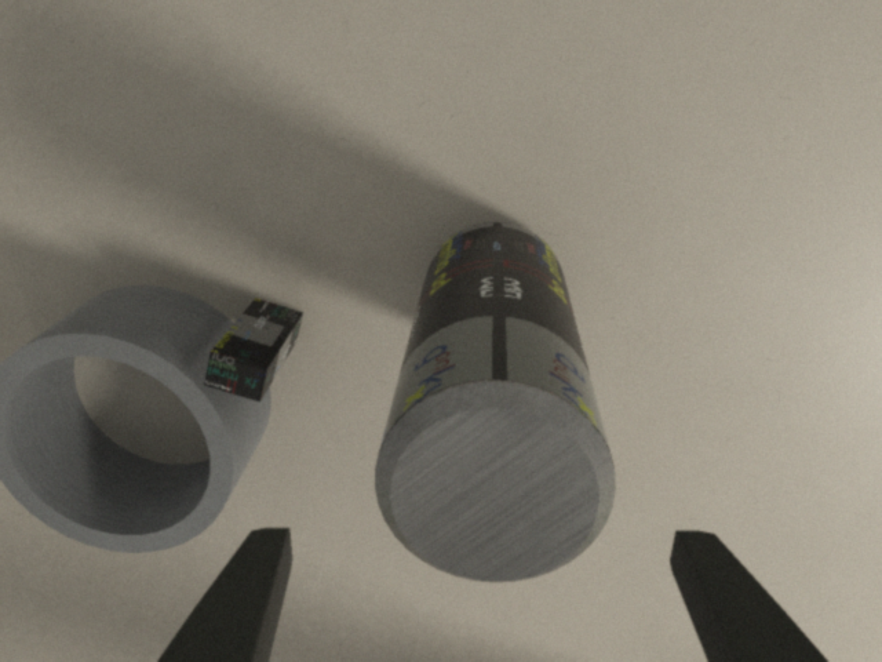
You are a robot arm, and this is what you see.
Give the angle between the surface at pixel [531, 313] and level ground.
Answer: 90°.
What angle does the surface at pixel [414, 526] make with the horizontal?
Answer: 0°.
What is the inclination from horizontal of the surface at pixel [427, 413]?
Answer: 45°.
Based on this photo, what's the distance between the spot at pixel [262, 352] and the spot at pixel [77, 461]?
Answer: 11 centimetres.
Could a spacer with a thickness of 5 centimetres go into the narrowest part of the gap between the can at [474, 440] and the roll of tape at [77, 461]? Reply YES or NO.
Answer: YES.
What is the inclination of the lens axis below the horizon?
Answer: 66°.
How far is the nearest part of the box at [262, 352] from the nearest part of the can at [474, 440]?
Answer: 5 centimetres.
